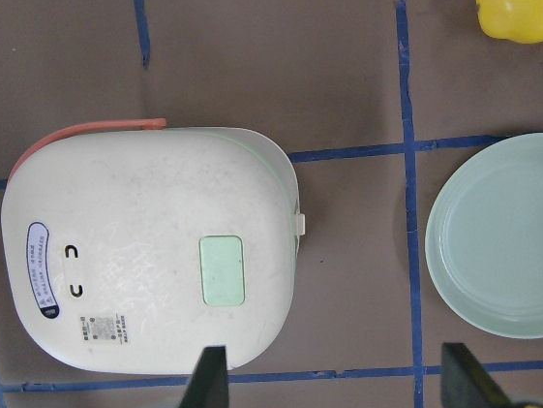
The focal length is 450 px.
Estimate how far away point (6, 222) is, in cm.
28.3
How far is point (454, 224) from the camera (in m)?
0.43
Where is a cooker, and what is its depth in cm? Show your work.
Pixel: (148, 248)
Edge pixels: (4, 251), (297, 251)
Apparent span = 297 − 4 = 293 px
Actual span ≈ 18.9 cm
Distance from the camera = focal length × actual span ÷ apparent span = 450 × 18.9 ÷ 293 = 29.0 cm
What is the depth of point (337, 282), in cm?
46.4
